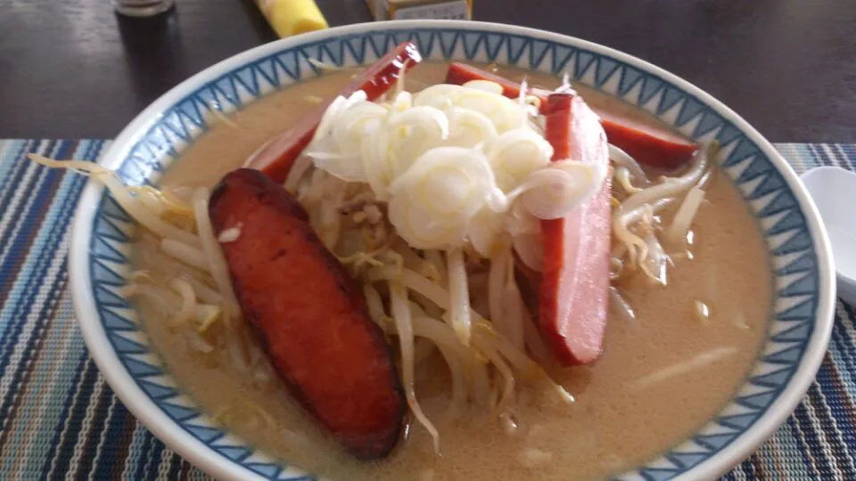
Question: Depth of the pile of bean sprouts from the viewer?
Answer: Its depth is about 27.7 cm.

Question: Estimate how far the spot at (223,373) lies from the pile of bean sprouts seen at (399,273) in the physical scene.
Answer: That's roughly 5.6 cm.

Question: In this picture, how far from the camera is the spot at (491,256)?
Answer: It's roughly 28.0 cm from the lens.

